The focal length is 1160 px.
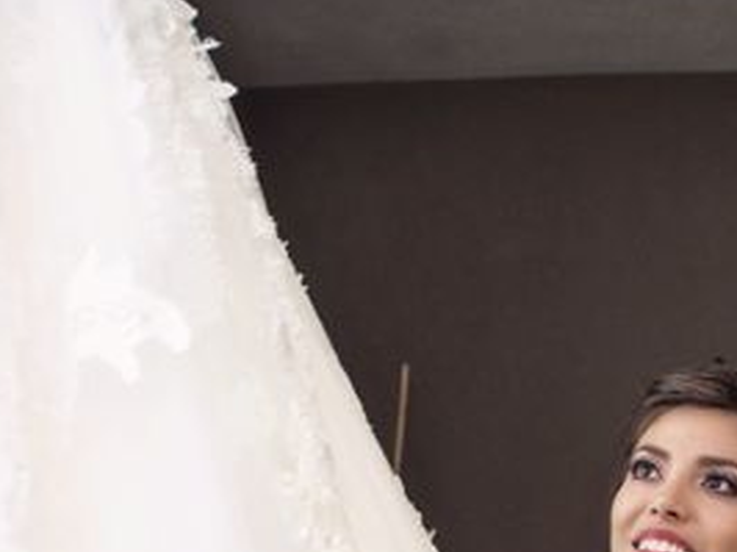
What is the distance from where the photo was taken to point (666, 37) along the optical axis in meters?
3.20

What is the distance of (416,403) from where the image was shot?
3.30 meters

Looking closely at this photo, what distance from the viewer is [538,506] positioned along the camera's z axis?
323cm

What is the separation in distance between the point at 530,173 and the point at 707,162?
0.55 m

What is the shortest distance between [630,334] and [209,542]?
2728mm

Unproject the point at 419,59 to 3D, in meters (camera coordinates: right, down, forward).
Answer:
(0.15, -0.59, 3.31)

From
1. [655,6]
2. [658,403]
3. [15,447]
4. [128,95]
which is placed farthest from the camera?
[655,6]

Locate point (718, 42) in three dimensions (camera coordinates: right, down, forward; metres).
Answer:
(0.98, -0.65, 3.25)

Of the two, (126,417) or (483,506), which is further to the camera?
(483,506)

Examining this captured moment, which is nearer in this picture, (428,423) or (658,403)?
(658,403)

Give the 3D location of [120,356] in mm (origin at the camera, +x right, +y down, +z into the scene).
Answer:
(-160, 55, 797)

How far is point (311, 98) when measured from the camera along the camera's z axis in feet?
11.4

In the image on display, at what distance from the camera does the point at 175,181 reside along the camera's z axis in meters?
0.90

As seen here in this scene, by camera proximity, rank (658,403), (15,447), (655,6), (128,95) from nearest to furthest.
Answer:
(15,447)
(128,95)
(658,403)
(655,6)

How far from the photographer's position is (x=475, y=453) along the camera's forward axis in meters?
3.27

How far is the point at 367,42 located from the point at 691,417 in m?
1.82

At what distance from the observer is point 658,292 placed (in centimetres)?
339

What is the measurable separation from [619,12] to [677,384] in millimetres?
1626

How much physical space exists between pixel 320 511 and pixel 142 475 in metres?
0.14

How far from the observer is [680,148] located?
347cm

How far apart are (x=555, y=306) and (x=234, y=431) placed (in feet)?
8.58

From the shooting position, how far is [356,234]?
3412 mm

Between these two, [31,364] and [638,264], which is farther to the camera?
[638,264]
